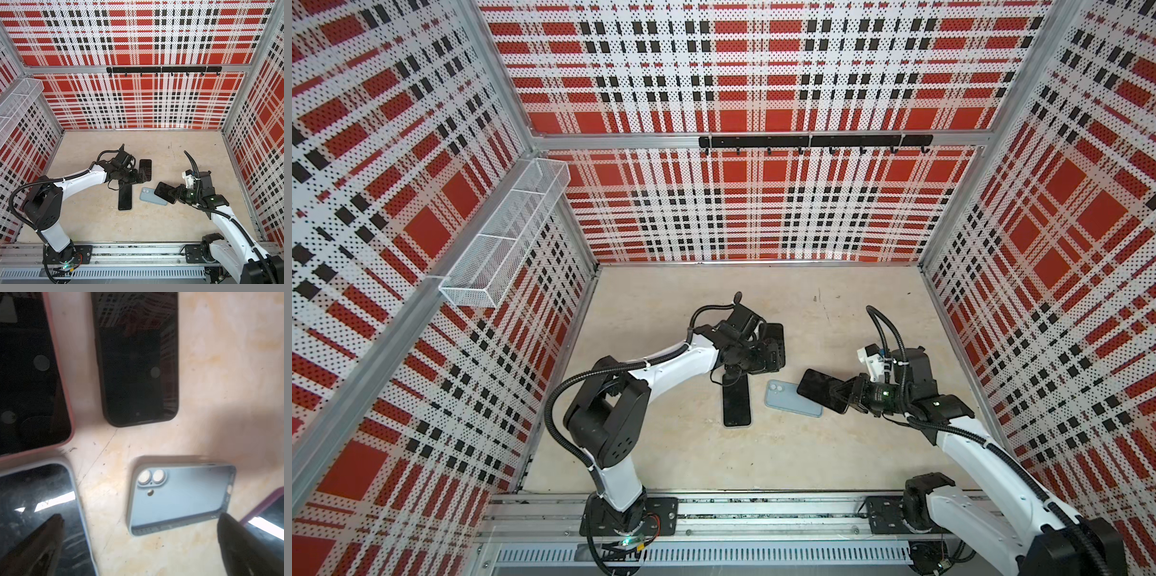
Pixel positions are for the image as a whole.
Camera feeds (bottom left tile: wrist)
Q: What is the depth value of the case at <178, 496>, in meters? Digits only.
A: 0.192
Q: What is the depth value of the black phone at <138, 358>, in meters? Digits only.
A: 0.133
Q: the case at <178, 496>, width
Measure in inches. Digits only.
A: 3.1
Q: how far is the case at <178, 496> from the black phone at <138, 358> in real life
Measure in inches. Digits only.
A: 5.9
